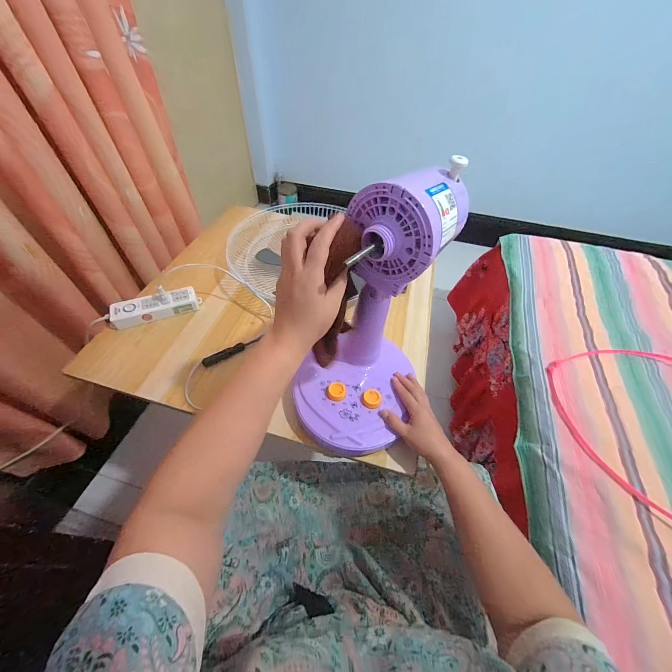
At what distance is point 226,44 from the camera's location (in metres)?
1.47

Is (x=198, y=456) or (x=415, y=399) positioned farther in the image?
(x=415, y=399)

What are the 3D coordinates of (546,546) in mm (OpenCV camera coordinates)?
(362, 363, 497)

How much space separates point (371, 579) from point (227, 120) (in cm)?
217.4

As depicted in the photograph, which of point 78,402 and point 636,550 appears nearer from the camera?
point 636,550

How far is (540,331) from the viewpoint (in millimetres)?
787

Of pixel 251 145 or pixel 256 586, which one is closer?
pixel 256 586

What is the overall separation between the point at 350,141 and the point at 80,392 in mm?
2179

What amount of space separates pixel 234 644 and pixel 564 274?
3.828 feet

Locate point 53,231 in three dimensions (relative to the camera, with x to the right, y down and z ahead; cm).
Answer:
(-66.0, -24.4, 67.4)

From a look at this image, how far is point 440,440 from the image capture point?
0.45m

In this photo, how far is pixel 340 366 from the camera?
553 millimetres

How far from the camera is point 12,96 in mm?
549

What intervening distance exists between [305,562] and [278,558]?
0.314ft

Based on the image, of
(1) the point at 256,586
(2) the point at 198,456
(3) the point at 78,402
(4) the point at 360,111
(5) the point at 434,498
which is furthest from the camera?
(4) the point at 360,111

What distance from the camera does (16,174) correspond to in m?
0.58

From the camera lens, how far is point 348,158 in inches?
86.30

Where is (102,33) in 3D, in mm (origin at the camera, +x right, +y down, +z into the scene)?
(-522, -675, 645)

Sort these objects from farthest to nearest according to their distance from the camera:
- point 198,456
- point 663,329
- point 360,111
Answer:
point 360,111
point 663,329
point 198,456

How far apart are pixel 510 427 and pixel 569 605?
0.43 metres

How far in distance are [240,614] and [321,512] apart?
26.9cm

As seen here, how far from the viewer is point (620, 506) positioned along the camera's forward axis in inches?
19.51

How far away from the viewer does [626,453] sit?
1.804ft
